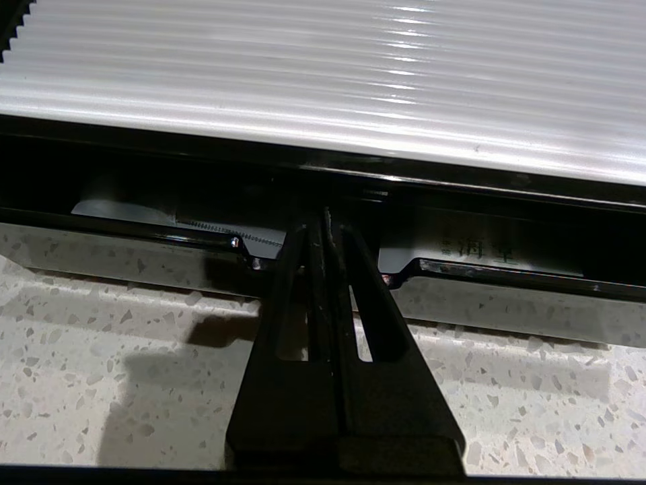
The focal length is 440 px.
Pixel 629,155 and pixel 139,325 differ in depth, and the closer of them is pixel 629,155.
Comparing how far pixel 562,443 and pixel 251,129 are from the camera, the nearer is pixel 251,129.
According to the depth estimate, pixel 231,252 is 11 cm from the camera.
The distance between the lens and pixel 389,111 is 11 cm.
